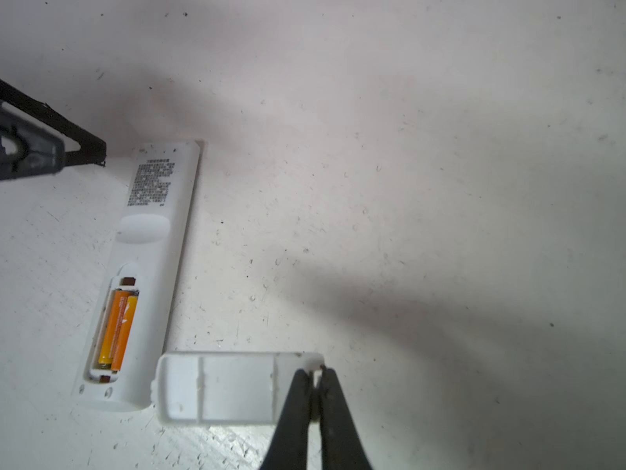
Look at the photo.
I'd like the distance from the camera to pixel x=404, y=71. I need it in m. Depth: 0.219 m.
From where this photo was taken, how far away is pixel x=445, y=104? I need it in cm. Around 20.4 cm.
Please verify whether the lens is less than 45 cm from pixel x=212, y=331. Yes
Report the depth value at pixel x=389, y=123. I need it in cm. Its depth is about 20.7 cm.
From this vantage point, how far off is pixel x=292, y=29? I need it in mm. About 253 mm from the camera.
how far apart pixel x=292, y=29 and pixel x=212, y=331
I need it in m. It comes to 0.263 m.
